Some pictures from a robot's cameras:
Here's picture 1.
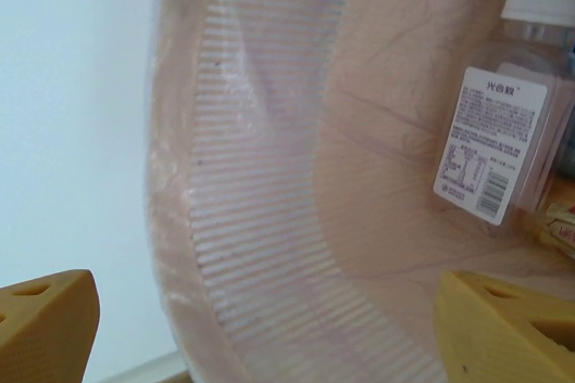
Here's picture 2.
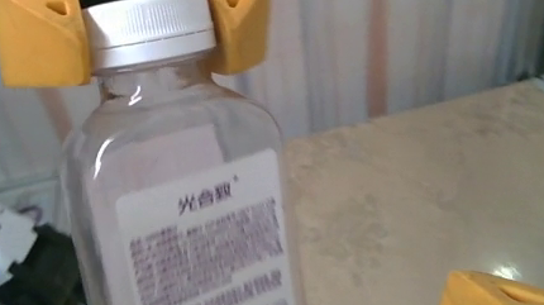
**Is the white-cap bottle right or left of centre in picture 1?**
Right

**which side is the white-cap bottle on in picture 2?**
Left

